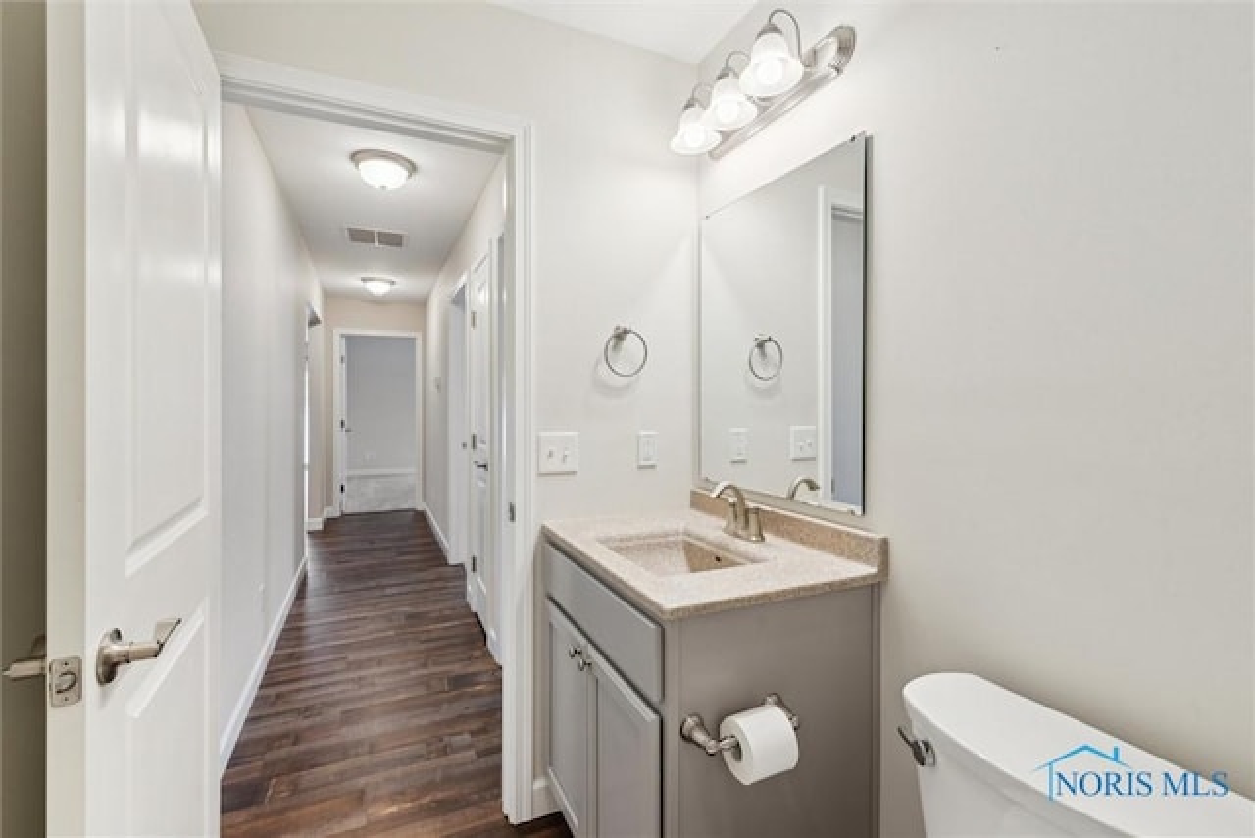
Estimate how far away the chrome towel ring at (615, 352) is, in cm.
176.7
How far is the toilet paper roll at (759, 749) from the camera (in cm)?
99.6
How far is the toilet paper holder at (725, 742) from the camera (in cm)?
102.6
